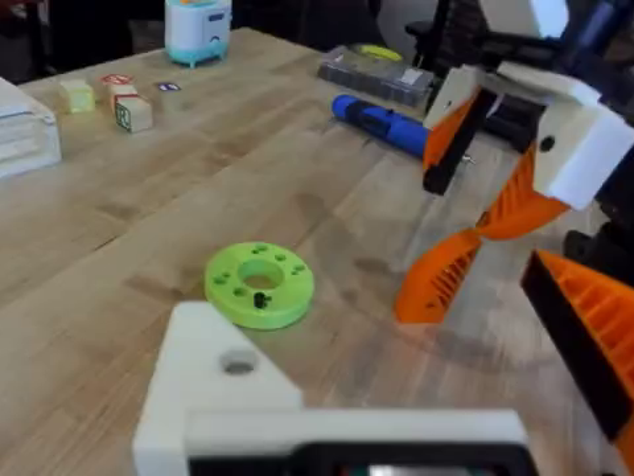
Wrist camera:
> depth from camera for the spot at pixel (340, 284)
0.43 metres
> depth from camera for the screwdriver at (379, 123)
0.69 metres
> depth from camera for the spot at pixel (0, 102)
0.47 metres
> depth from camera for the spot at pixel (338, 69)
0.85 metres
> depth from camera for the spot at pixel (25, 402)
0.28 metres
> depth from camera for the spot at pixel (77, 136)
0.54 metres
